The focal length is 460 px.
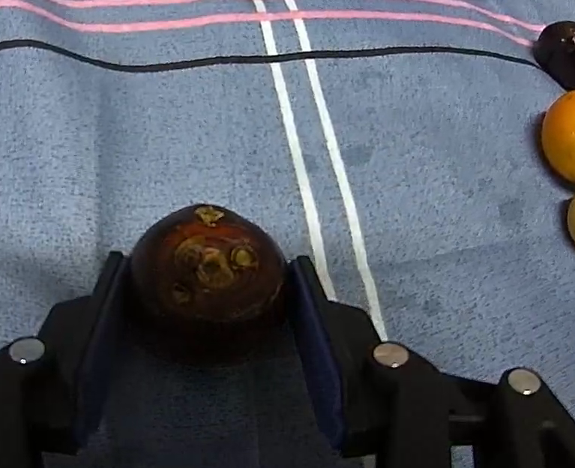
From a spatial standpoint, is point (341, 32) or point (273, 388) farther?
point (341, 32)

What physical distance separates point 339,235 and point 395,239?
20mm

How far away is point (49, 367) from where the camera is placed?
0.073 m

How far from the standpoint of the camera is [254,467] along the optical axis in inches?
4.36

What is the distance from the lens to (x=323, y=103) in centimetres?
15.9

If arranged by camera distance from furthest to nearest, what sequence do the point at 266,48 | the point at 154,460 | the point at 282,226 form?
the point at 266,48, the point at 282,226, the point at 154,460

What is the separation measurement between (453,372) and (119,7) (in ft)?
0.577

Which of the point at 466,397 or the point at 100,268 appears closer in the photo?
the point at 466,397

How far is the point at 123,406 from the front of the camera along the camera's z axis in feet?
0.355

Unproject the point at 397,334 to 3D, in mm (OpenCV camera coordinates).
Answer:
(34, 31, 135)

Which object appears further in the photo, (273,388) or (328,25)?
(328,25)

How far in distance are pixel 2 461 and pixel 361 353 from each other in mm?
65

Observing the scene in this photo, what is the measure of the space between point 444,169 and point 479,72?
58 millimetres

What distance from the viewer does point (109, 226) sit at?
0.397 ft

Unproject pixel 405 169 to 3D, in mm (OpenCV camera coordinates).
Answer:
(42, -21, 157)

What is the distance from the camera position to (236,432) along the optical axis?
0.371 feet

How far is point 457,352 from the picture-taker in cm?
13.6

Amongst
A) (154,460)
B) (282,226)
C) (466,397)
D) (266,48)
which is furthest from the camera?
(266,48)

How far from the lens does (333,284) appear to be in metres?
0.137

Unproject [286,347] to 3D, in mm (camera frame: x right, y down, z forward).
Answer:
(1, 31, 124)

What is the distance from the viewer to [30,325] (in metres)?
0.107

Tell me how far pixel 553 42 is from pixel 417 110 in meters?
0.096

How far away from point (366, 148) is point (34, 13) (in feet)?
0.425
